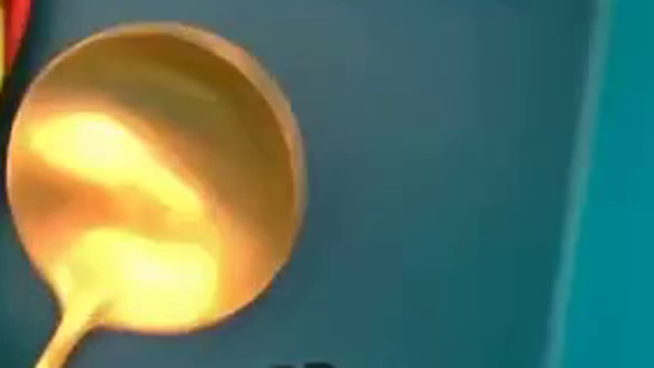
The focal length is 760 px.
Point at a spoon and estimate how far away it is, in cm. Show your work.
Pixel: (157, 157)
Endpoints: (19, 236), (296, 236)
Size in pixels = 296 - 19 = 277 px
True size ≈ 4.8 cm
Distance = focal length · true size / size in pixels = 760 · 4.8 / 277 = 13.2 cm
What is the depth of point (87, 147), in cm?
12.7
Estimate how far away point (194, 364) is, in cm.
14.5
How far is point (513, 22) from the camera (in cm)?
14.1
